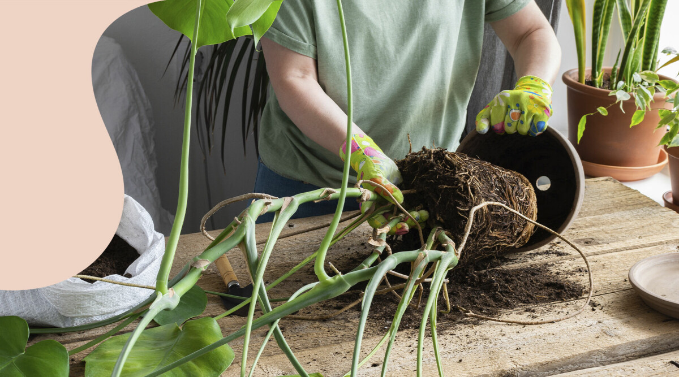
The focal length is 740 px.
> In terms of distance to the camera, which is greater: the terracotta saucer at <625, 169> or the floral patterned gardening glove at <519, 109>?
terracotta saucer
> Report the longest visible dimension of the terracotta saucer at <625, 169>. [inches] Just the number.
5.6
